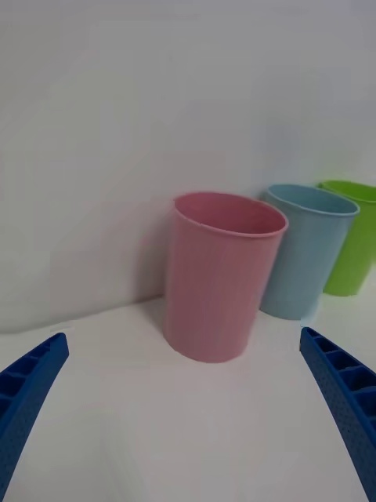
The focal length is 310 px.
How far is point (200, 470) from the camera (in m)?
0.333
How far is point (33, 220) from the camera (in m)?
0.425
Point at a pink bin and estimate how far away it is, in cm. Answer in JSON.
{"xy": [219, 278], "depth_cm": 40.3}
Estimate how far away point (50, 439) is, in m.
0.349
